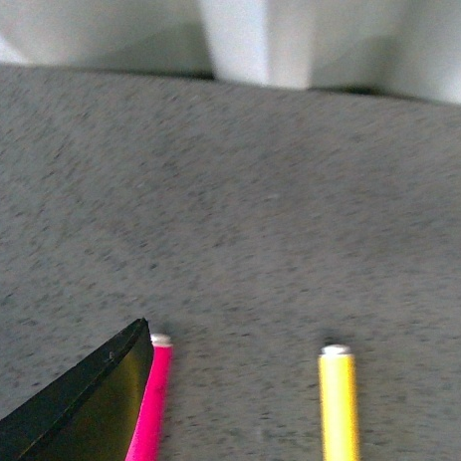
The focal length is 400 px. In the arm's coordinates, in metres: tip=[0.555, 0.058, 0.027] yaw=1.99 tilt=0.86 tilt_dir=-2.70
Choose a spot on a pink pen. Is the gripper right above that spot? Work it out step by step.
Pink pen: pixel (139, 458)
Going straight down, the gripper lands at: (293, 357)
Error right in the image ≈ -0.073 m
Error up in the image ≈ -0.048 m
Image right, in the arm's axes = (cos(yaw), sin(yaw)) = (cos(1.99), sin(1.99)) = (-0.407, 0.913)
Image up, in the arm's axes = (-sin(yaw), cos(yaw)) = (-0.913, -0.407)
Move = error right * image right + error up * image up = -0.073 * (-0.407, 0.913) + (-0.048) * (-0.913, -0.407) = (0.074, -0.047) m
New position = tip + move = (0.555, 0.058) + (0.074, -0.047) = (0.629, 0.011) m
Length of the move = sqrt(0.074^2 + (-0.047)^2) = 0.088 m
Lined up (within 0.02 m)? 0.088 >= 0.02, so no
